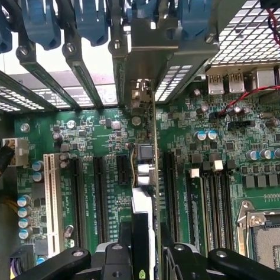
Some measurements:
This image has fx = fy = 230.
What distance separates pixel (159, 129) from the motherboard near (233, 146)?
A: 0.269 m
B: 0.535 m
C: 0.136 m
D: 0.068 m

D

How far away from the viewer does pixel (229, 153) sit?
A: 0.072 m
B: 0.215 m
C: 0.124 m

B

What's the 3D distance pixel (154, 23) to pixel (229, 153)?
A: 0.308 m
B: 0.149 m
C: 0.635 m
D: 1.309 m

B

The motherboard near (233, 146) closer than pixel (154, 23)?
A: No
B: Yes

A

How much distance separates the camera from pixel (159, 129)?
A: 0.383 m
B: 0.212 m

B

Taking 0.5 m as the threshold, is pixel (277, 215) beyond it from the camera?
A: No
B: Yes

A

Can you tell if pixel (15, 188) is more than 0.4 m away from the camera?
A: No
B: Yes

A

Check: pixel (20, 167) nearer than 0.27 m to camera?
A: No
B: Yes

B

